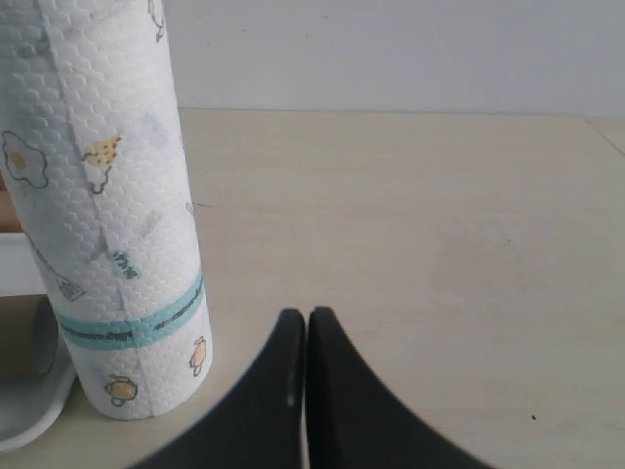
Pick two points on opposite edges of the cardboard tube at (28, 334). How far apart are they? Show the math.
Actual size ~ 4.9 cm
Edge pixels: (28, 295), (28, 376)
Size in the image = 376 - 295 = 81 px
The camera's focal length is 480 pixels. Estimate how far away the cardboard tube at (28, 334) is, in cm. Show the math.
Depth = focal length * actual size / size in the image = 480 * 4.9 / 81 = 29.0 cm
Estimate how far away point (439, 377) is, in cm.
31.5
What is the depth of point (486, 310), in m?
0.366
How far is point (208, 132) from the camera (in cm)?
61.6
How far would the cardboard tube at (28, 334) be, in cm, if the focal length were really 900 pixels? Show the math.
Depth = focal length * actual size / size in the image = 900 * 4.9 / 81 = 54.4 cm
